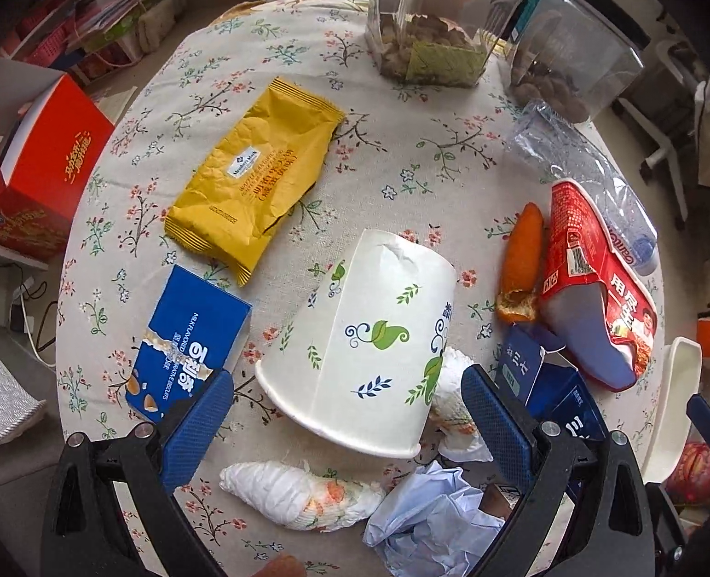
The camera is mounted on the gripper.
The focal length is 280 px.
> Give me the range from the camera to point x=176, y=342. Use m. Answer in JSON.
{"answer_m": 0.126}
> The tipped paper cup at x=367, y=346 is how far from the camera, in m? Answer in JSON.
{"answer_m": 0.098}
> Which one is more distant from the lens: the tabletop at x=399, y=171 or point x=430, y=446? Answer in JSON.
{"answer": "tabletop at x=399, y=171"}
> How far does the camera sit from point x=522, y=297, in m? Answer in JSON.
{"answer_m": 0.149}
